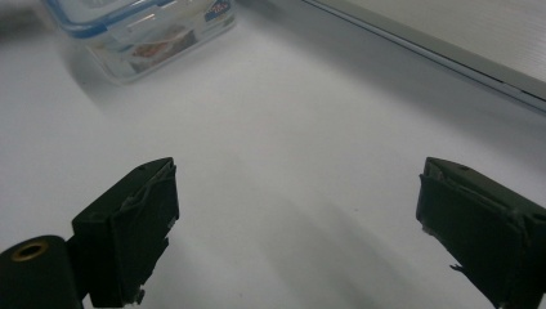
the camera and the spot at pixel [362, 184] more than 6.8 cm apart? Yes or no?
yes
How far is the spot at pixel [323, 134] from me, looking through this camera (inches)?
The camera is separated from the spot at pixel [323, 134] by 6.7 in.
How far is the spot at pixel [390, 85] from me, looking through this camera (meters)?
The estimated depth of the spot at pixel [390, 85] from the camera is 0.186 m.
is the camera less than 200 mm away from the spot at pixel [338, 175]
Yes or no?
yes
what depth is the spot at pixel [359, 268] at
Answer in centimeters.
The spot at pixel [359, 268] sits 12.6 cm from the camera.
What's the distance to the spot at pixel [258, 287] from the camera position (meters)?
The z-distance from the camera to the spot at pixel [258, 287] is 0.125 m.
